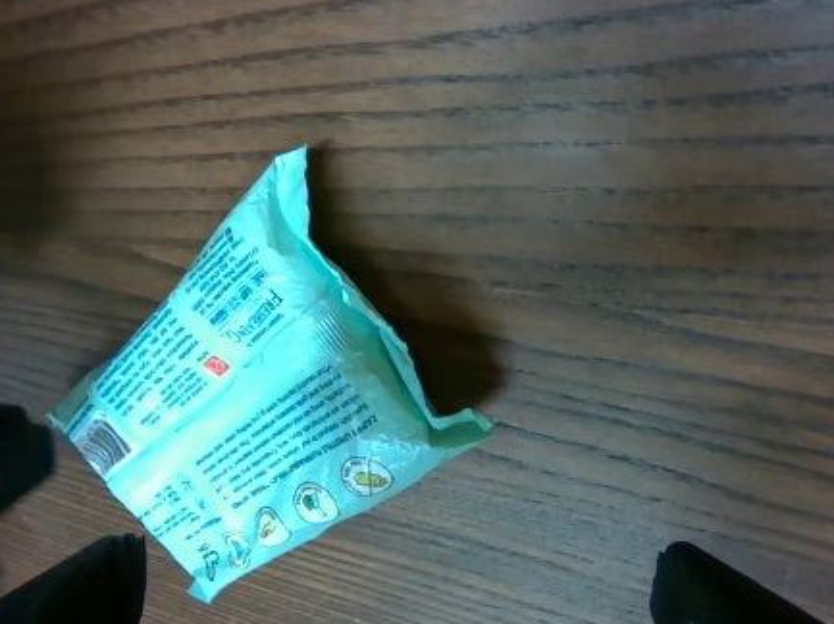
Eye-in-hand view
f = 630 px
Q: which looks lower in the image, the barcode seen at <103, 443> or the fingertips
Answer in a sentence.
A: The fingertips are lower in the image.
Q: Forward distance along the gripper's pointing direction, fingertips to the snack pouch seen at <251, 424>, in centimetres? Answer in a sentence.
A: Along where the gripper points, the separation between its tips and the snack pouch seen at <251, 424> is 6.1 centimetres.
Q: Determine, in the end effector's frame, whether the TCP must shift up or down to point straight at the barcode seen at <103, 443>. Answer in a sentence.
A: To aim directly at the barcode seen at <103, 443>, the end effector must shift, in its own frame, down.
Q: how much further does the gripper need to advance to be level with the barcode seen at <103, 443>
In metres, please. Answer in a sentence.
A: Along the gripper's pointing direction, the barcode seen at <103, 443> lies ahead of the fingertips by 0.079 metres.
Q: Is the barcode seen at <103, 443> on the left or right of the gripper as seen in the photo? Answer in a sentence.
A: Aligning the TCP with the barcode seen at <103, 443> requires a shift to the left.
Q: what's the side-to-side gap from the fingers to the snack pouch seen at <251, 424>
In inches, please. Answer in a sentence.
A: Compared with the fingertips, the snack pouch seen at <251, 424> sits off to the side by 1.5 inches left.
